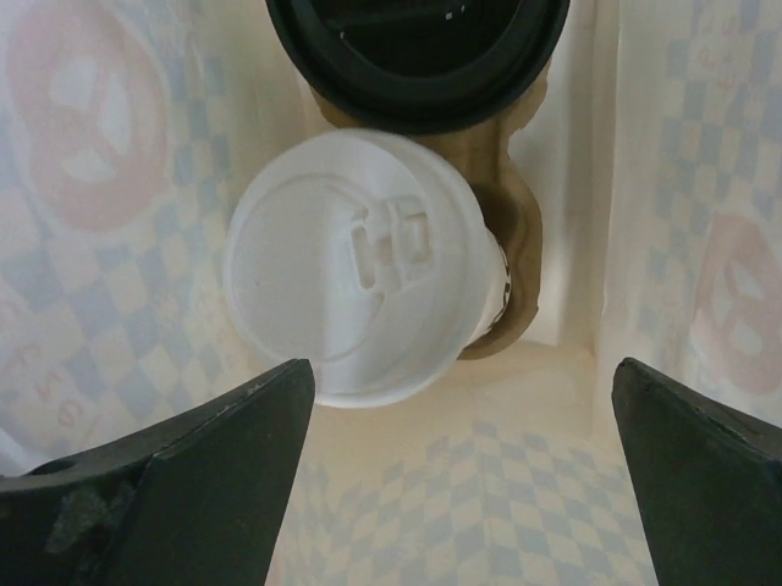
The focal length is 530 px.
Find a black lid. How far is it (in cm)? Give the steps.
Position in the image: (420, 64)
Edges: (297, 67), (543, 67)
Size in the image = 543 - 297 = 246 px
True size: about 7.3 cm
Depth = focal length * true size / size in the image = 530 * 7.3 / 246 = 15.7 cm
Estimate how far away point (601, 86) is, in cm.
29.2
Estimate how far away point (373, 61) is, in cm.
15.9
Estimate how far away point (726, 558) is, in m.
0.086
